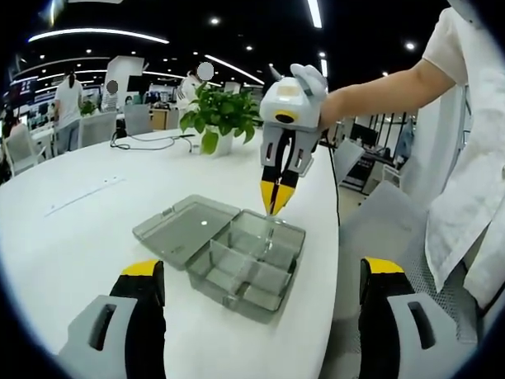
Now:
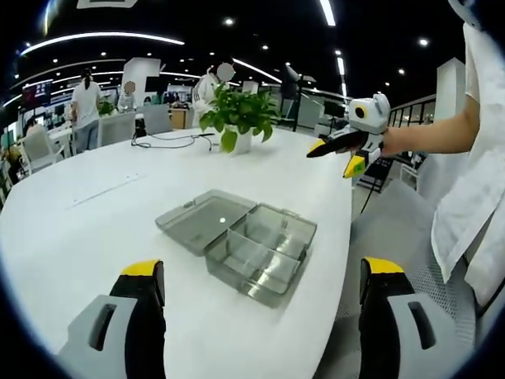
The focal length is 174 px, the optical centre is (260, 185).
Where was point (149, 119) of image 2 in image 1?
[130, 119]
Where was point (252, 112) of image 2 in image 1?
[234, 113]
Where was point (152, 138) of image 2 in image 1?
[131, 139]
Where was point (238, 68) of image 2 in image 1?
[221, 69]
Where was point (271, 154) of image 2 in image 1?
[253, 156]
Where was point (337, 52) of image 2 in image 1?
[322, 54]
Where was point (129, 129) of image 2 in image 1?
[110, 129]
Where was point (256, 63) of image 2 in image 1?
[238, 64]
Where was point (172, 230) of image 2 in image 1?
[150, 241]
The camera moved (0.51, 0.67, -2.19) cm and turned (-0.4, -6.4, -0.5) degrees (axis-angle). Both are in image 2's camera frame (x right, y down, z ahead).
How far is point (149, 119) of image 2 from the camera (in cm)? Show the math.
In image 1: (130, 119)
Lens distortion: too large to triangulate
Estimated depth ≈ 150.1 cm
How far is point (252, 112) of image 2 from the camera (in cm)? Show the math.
In image 1: (234, 113)
Lens distortion: too large to triangulate
Estimated depth ≈ 64.9 cm
